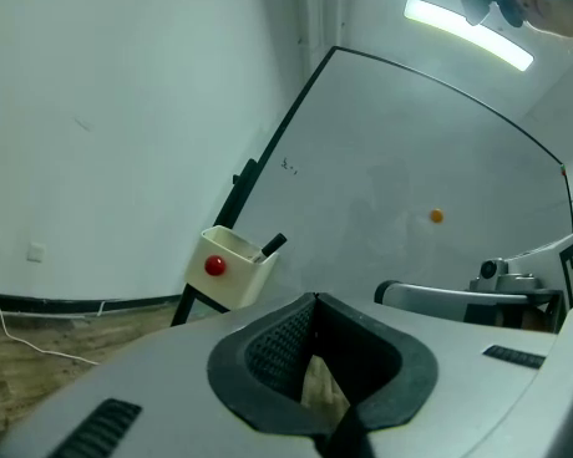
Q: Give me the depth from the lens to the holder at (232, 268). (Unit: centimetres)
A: 31.0
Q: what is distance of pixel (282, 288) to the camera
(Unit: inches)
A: 15.6
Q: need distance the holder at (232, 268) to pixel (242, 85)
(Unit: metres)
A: 2.048
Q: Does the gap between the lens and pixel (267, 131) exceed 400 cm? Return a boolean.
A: False
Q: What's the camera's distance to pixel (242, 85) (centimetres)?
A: 160.9
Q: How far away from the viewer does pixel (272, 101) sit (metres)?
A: 2.148
